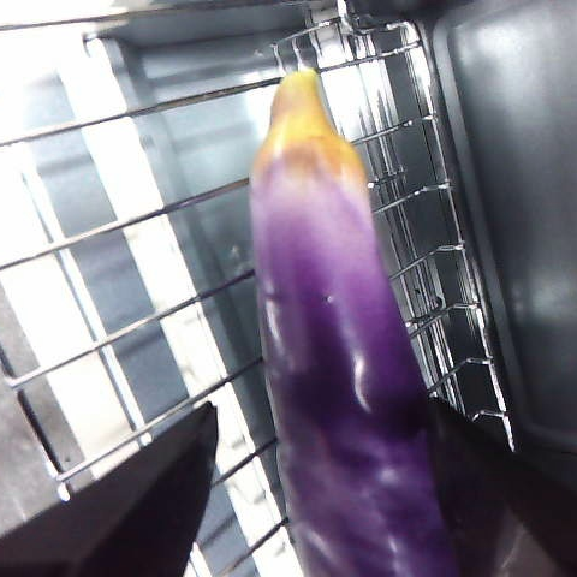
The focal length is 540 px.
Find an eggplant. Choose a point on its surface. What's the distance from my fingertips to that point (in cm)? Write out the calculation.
Where the fingertips would meet: at (325, 417), depth ≈ 12.3 cm
Eggplant: at (348, 391), depth ≈ 11.3 cm
Forward = object depth - fingertip depth = 11.3 - 12.3 = -1.0 cm
Right of the fingertips ≈ 0.5 cm
Down from the fingertips ≈ -0.8 cm
Straight-line distance = √(forward² + right² + down²) = √((-1.0)² + 0.5² + (-0.8)²) = 1.4 cm
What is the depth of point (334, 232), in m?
0.115
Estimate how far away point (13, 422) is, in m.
0.169
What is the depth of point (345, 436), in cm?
11.4
